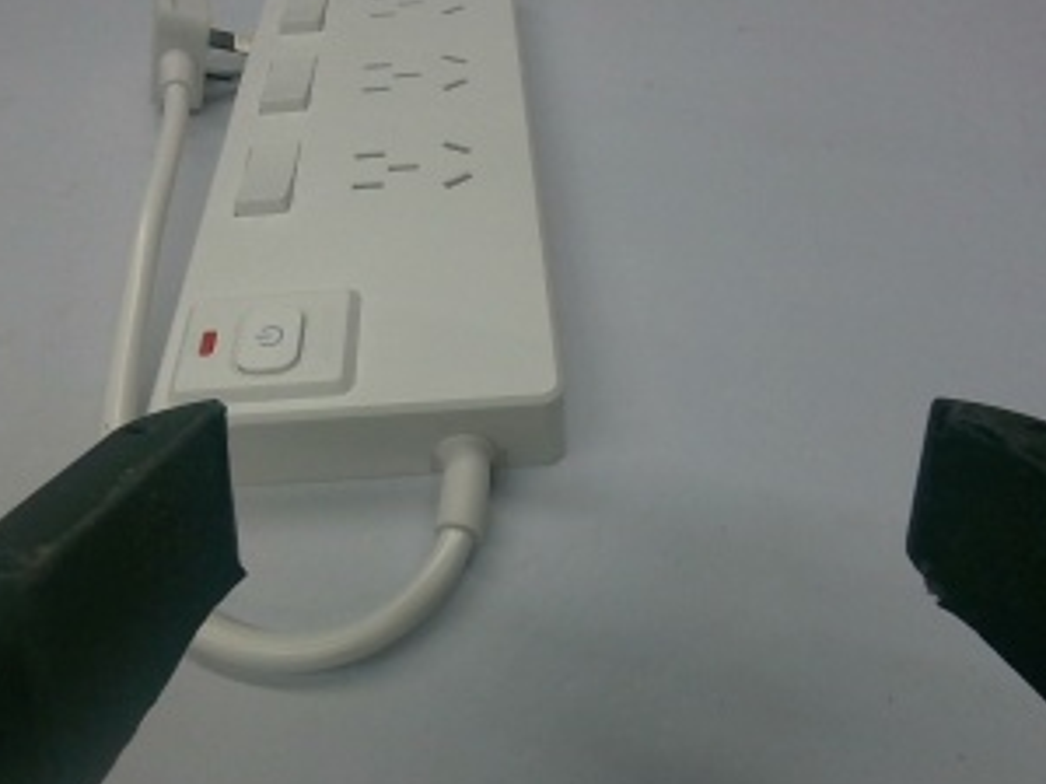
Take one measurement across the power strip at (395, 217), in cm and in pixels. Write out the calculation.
True size ≈ 8.3 cm
Opposite edges: (201, 229), (536, 209)
Apparent size = sqrt((536 - 201)^2 + (229 - 209)^2) = 336 px
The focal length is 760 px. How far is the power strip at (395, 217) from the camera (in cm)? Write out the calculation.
Distance = focal length * true size / apparent size = 760 * 8.3 / 336 = 18.8 cm
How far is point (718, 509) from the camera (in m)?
0.16
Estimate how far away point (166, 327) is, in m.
0.20
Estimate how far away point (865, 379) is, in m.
0.18
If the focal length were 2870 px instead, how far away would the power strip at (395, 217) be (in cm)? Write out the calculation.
Distance = focal length * true size / apparent size = 2870 * 8.3 / 336 = 70.9 cm
